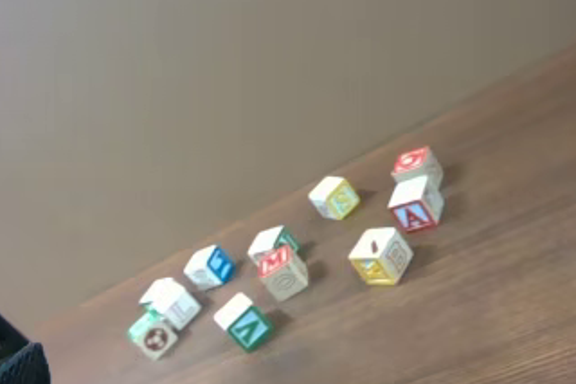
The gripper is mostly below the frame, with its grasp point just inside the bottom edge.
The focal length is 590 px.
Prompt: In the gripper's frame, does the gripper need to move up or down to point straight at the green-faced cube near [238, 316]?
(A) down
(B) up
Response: A

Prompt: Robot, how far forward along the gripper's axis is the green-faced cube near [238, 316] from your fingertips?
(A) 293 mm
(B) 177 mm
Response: A

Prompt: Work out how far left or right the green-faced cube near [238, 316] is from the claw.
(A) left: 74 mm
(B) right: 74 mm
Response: A

